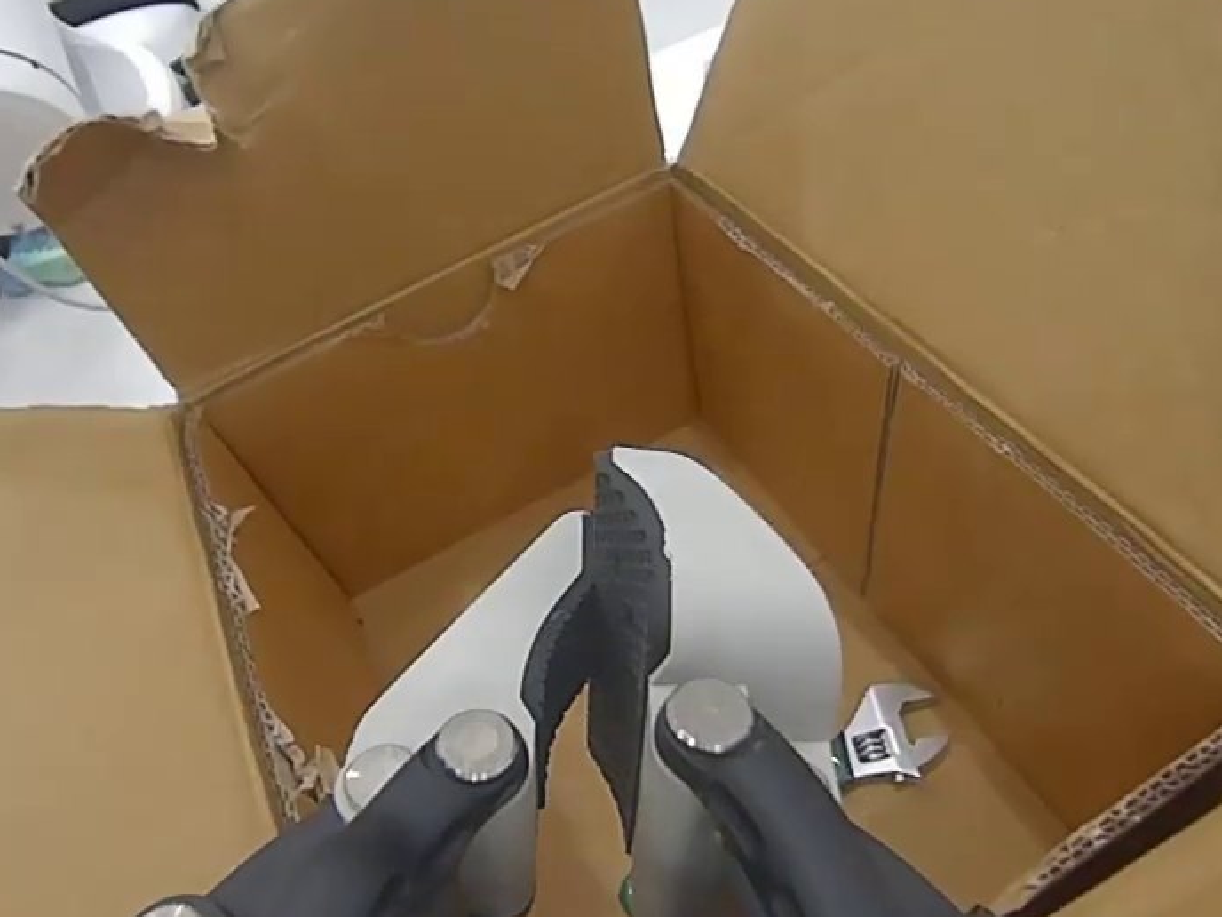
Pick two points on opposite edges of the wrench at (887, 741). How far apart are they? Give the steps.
True size ≈ 4.1 cm
Opposite edges: (877, 684), (894, 780)
Size in the image = √((894 - 877)² + (780 - 684)²) = 97 px
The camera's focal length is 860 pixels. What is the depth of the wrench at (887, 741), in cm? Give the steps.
Depth = focal length × true size / size in the image = 860 × 4.1 / 97 = 36.4 cm
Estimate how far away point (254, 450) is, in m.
0.367
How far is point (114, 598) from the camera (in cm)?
26.3
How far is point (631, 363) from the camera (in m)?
0.433
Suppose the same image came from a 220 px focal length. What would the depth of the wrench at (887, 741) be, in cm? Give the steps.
Depth = focal length × true size / size in the image = 220 × 4.1 / 97 = 9.3 cm
